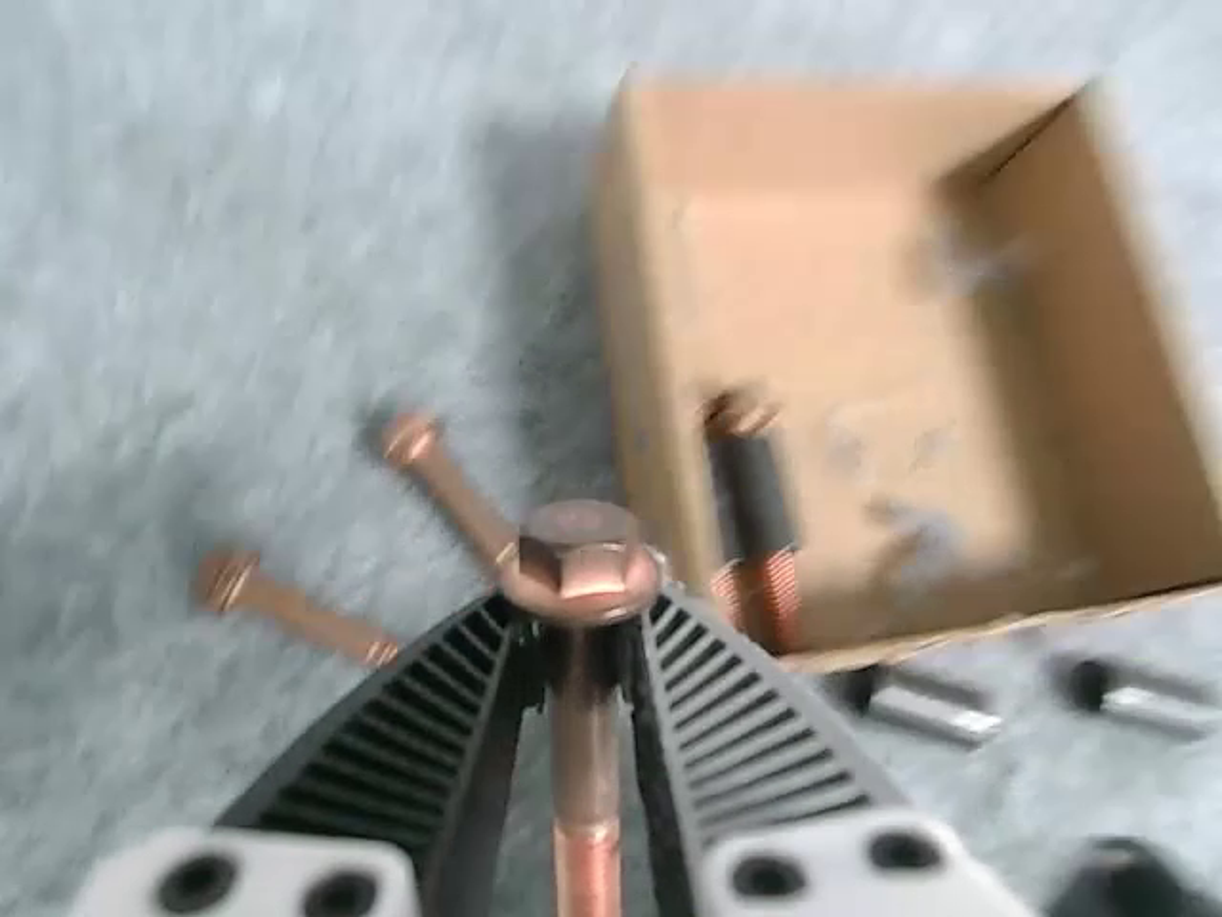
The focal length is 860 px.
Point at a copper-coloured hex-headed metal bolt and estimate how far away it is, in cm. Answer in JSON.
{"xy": [231, 581], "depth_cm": 22.3}
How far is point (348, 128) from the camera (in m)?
0.290
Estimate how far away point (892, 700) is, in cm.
25.2
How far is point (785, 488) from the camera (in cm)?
25.6
